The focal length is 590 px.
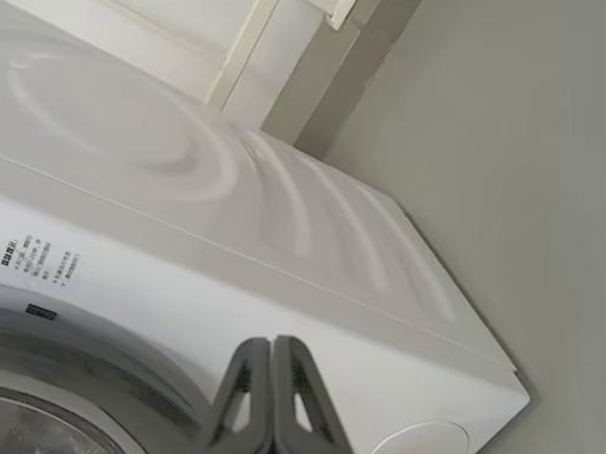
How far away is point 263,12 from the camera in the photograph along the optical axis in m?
1.415

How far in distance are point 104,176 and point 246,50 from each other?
1.000 m

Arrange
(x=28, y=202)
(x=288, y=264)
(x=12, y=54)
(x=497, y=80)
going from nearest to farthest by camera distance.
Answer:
(x=28, y=202)
(x=288, y=264)
(x=12, y=54)
(x=497, y=80)

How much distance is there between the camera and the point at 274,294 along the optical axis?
503 millimetres

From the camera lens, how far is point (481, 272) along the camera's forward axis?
81.5cm

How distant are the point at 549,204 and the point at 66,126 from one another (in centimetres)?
57.5

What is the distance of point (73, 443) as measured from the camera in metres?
0.528

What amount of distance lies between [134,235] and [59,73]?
341 millimetres

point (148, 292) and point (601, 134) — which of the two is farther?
point (601, 134)

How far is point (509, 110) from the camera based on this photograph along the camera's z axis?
91.5 cm

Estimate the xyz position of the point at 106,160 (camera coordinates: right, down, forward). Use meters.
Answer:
(-0.187, -0.063, 0.556)

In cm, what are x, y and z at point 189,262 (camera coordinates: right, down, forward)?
(-9.4, 2.8, 47.4)

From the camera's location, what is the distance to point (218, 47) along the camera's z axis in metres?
1.481

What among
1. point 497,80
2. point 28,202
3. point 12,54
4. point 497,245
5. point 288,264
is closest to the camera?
point 28,202

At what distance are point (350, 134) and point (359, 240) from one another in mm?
703

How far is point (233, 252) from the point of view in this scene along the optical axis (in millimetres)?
528

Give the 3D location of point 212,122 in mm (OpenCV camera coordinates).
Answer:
(-136, -152, 880)

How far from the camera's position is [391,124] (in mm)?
1231

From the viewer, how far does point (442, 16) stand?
1228mm

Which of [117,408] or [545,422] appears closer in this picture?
[117,408]

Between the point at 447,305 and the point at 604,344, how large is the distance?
6.62 inches

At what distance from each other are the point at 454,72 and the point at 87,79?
0.648 metres
